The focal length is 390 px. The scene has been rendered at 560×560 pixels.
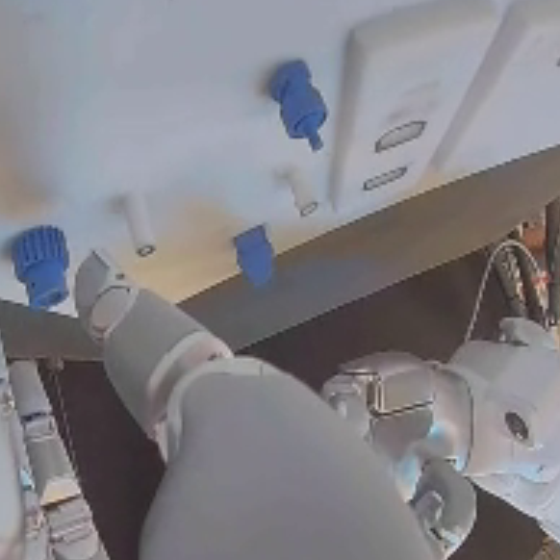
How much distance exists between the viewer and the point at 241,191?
7.22 inches

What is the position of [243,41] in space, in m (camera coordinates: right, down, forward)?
(-0.007, -0.053, 0.105)

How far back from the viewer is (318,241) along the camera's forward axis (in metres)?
0.301

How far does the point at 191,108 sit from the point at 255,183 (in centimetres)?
6.5

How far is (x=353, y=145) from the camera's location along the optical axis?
0.547 ft

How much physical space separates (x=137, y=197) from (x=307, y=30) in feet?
0.253

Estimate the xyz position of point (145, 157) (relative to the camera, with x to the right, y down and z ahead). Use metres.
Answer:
(-0.043, -0.035, 0.128)

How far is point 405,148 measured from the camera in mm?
186

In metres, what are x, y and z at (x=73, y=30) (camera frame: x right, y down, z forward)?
(-0.041, -0.047, 0.075)

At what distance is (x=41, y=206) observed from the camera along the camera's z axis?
117 millimetres

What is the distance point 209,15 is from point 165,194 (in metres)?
0.075

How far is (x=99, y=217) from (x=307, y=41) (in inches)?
3.58

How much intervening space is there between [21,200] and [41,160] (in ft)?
0.057

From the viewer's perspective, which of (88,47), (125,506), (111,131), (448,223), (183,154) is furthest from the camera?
(125,506)

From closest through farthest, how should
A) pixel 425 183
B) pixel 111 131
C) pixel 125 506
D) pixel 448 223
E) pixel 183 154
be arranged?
pixel 111 131, pixel 183 154, pixel 425 183, pixel 448 223, pixel 125 506

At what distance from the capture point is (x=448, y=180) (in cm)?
27.6

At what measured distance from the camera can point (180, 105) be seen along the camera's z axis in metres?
0.115

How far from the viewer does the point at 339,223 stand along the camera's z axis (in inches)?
11.10

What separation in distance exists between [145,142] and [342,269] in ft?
1.044

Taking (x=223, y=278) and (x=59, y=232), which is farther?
(x=223, y=278)

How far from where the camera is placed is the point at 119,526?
0.820 meters

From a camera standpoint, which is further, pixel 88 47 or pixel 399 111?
pixel 399 111

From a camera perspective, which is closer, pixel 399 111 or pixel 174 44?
pixel 174 44
